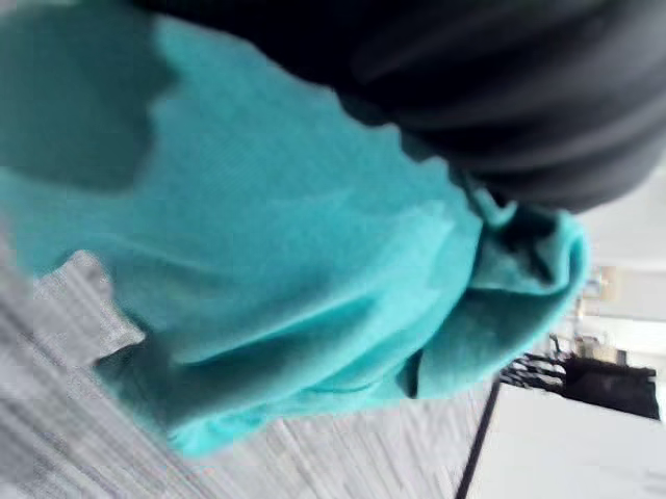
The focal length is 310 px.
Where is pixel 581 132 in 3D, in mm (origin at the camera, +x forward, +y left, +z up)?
(59, -45, 24)

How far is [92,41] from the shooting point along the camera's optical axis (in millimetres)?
45

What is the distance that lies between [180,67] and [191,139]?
0.012m

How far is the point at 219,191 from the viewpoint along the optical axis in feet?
0.211

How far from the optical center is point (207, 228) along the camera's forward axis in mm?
69

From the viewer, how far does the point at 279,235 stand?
69mm

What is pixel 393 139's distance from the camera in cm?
6.4

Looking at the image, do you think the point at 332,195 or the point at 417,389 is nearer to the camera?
the point at 332,195

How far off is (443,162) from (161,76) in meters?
0.054

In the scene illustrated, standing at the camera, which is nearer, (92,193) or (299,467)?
(92,193)

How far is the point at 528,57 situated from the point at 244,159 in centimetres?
5.2

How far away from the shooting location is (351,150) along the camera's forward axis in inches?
2.50

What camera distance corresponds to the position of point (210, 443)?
106 millimetres

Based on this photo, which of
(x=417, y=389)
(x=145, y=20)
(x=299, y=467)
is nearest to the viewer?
(x=145, y=20)

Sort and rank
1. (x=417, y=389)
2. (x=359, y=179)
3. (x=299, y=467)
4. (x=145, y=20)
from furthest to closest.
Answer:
(x=299, y=467), (x=417, y=389), (x=359, y=179), (x=145, y=20)

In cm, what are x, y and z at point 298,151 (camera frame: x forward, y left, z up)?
(6.2, 0.8, 2.1)

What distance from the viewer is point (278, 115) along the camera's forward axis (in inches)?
2.28

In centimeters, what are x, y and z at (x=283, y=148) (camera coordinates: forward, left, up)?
(6.1, 1.1, 2.1)

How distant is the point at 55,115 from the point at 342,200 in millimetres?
59

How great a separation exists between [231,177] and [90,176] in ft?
0.097

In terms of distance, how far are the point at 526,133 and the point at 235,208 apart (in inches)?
2.35

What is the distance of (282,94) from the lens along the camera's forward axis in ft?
0.182

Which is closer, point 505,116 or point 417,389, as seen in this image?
point 505,116
